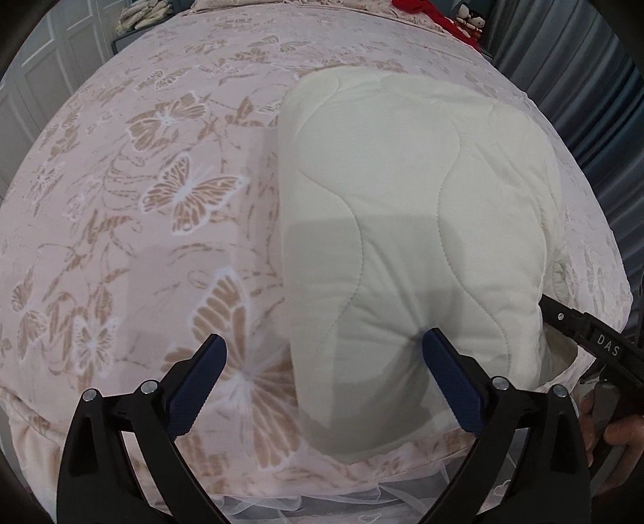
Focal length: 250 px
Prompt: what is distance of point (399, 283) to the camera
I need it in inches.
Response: 4.6 in

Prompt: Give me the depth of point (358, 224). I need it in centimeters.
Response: 12.4 cm

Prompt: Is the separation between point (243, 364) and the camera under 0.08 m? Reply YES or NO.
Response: NO

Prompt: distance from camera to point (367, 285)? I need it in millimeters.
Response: 118 mm

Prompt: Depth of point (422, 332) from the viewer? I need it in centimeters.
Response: 11.4 cm

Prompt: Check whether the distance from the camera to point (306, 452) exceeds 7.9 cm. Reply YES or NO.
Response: YES

